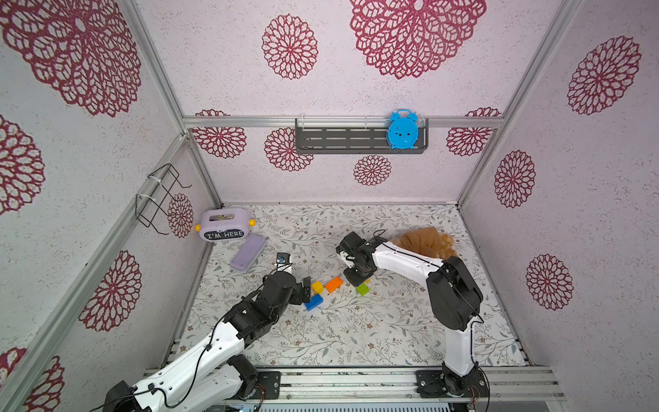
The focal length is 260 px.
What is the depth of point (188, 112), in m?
0.930
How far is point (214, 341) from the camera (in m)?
0.498
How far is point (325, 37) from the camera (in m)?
0.761
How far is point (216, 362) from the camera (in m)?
0.491
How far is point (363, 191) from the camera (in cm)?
123.8
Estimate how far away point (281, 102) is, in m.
0.910
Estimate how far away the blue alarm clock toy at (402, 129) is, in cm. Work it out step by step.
Edges: (386, 129), (417, 129)
Physical size ≈ 11.0 cm
Apparent size = 417 − 386 = 31 px
Depth = focal length × physical size ÷ apparent size = 260 × 11.0 ÷ 31 = 92.3 cm
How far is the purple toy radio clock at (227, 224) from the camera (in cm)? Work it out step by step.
Edges: (199, 224), (255, 224)
Physical size ≈ 23.0 cm
Apparent size = 255 − 199 = 56 px
Depth = focal length × physical size ÷ apparent size = 260 × 23.0 ÷ 56 = 106.8 cm
